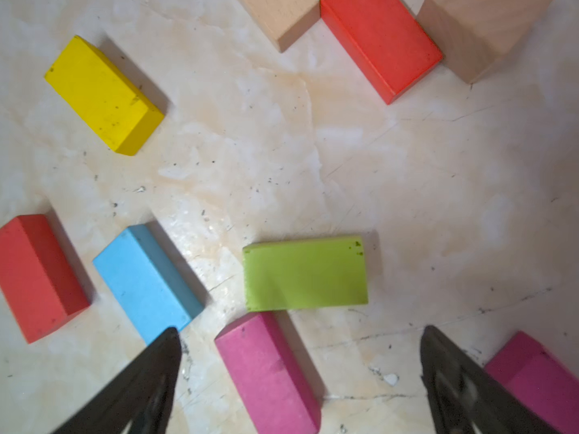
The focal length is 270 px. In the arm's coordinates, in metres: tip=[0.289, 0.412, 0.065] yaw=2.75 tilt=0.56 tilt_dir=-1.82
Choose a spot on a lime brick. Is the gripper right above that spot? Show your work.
Lime brick: at (311, 273)
Spot straight below the gripper: (304, 310)
Offset right in the picture ~ 0.003 m
Offset up in the picture ~ 0.016 m
Picture right, in the arm's axes = (cos(yaw), sin(yaw)) = (cos(2.75), sin(2.75)) = (-0.924, 0.382)
Picture up, in the arm's axes = (-sin(yaw), cos(yaw)) = (-0.382, -0.924)
Move = offset right * picture right + offset up * picture up = 0.003 * (-0.924, 0.382) + 0.016 * (-0.382, -0.924) = (-0.009, -0.014) m
New position = tip + move = (0.289, 0.412) + (-0.009, -0.014) = (0.280, 0.398) m
Distance to move = sqrt((-0.009)**2 + (-0.014)**2) = 0.017 m
Lined up (within 0.02 m)? 0.017 < 0.02, so yes
